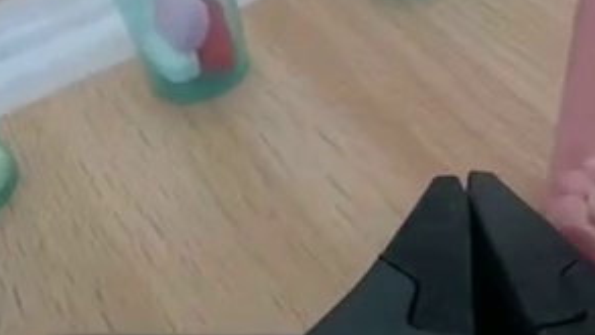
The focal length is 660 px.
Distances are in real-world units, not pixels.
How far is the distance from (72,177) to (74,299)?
1.03 inches

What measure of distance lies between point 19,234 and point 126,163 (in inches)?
0.83

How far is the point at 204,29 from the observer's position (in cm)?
12.9

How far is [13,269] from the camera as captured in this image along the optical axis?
11.7 centimetres

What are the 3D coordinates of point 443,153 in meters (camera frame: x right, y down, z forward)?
(0.027, -0.003, 0.119)

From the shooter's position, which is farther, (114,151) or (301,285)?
(114,151)

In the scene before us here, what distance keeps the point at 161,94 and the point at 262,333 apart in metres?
0.059

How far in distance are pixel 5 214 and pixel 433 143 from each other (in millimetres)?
77

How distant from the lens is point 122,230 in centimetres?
11.9

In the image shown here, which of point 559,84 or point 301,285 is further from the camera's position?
point 559,84

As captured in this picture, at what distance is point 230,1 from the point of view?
0.431ft

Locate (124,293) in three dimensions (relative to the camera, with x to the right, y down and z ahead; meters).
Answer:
(-0.026, 0.019, 0.110)

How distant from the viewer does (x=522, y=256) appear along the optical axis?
0.242ft

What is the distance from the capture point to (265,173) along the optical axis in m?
0.122

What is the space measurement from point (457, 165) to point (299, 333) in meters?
0.041

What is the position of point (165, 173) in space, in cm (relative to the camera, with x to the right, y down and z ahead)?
(-2.4, 0.1, 12.6)

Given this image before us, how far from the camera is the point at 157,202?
0.122 m

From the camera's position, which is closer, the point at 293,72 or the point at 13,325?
the point at 13,325

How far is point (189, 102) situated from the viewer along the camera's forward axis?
13.7cm

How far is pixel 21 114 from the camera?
0.141 meters

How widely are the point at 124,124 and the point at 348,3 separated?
57mm
